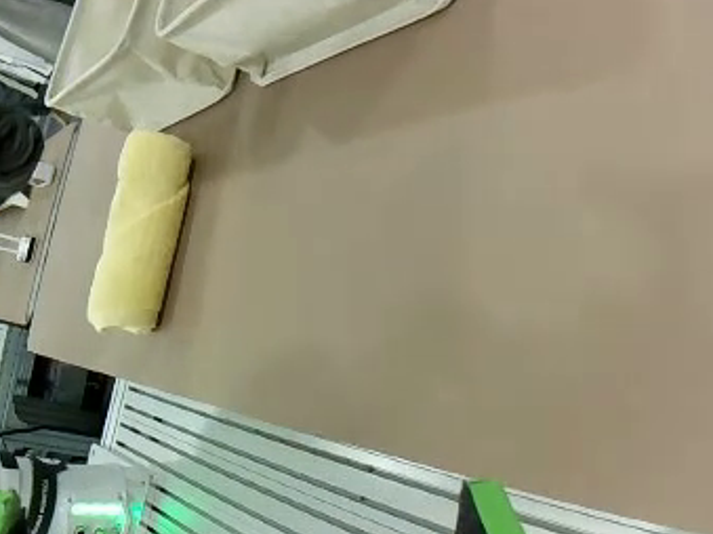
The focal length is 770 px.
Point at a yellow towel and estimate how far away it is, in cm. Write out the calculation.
Position in the image: (131, 274)
Endpoints: (120, 327), (164, 132)
Size in pixels = √((164 - 120)² + (327 - 132)²) = 200 px
Physical size ≈ 21.3 cm
Distance from the camera = focal length · physical size / size in pixels = 770 · 21.3 / 200 = 82.0 cm
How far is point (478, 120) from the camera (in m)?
0.471
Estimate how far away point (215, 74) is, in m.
0.779
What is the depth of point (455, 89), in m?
0.495
